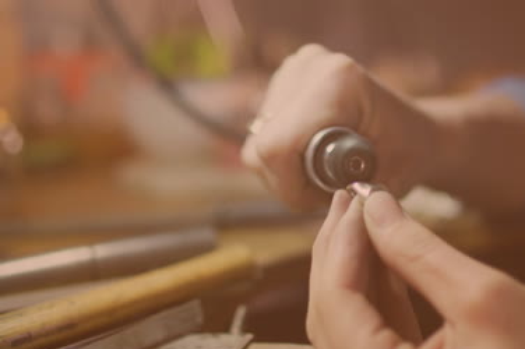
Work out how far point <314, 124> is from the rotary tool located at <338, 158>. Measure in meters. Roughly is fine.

0.04m

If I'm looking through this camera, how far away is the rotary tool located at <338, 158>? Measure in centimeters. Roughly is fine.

41cm

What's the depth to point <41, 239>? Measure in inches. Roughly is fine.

24in

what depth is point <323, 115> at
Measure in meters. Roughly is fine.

0.45m

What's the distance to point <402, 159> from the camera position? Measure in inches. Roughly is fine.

20in

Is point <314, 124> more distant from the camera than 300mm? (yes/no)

Yes

